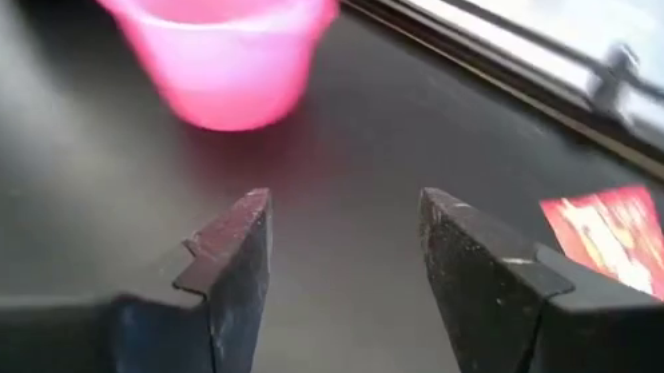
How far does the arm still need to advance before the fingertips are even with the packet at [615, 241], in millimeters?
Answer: 156 millimeters.
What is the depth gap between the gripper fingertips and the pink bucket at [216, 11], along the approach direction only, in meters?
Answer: 0.284 meters.
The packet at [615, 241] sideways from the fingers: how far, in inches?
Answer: 7.9 inches right.
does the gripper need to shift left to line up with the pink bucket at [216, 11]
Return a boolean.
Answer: True
